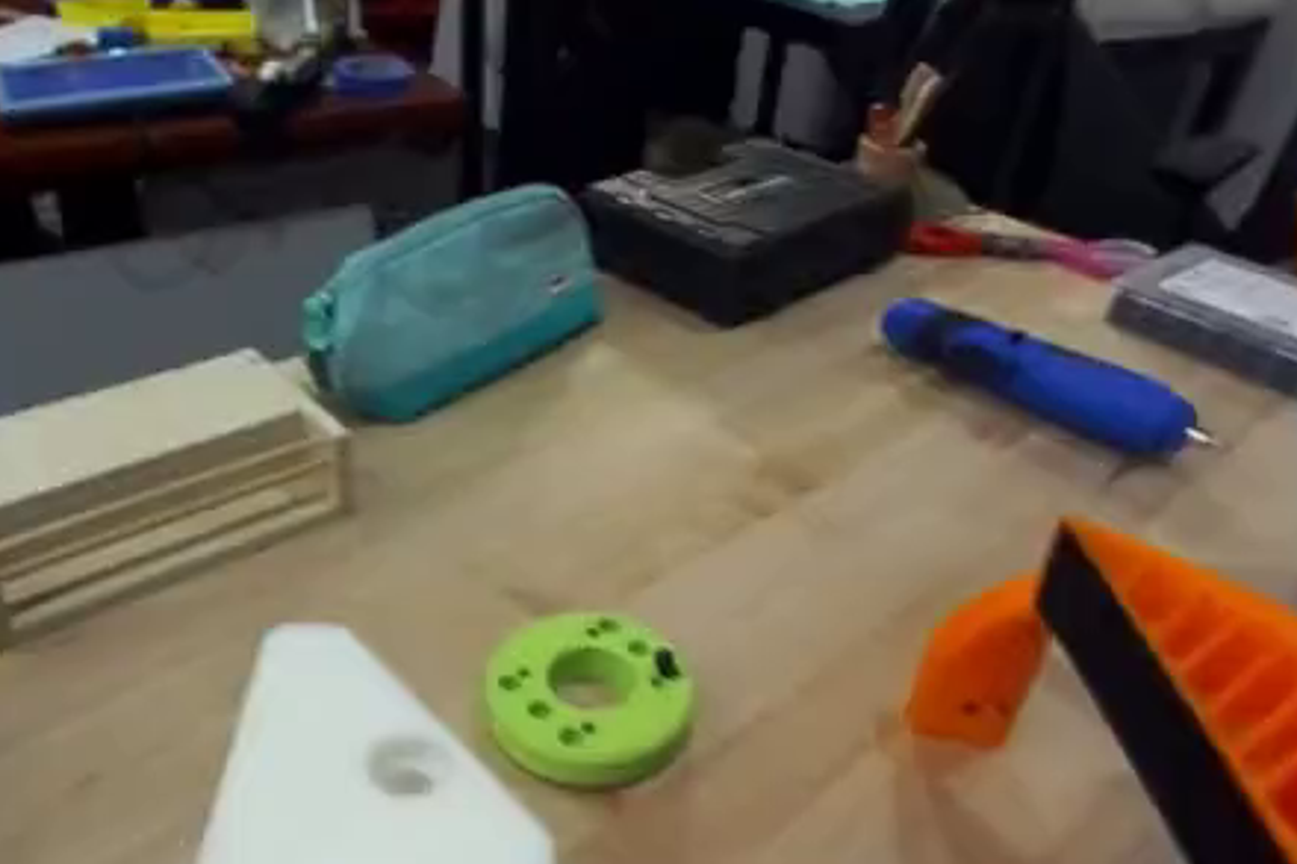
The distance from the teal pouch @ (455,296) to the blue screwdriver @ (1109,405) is 40.1 cm.
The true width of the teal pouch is 10.3 cm.
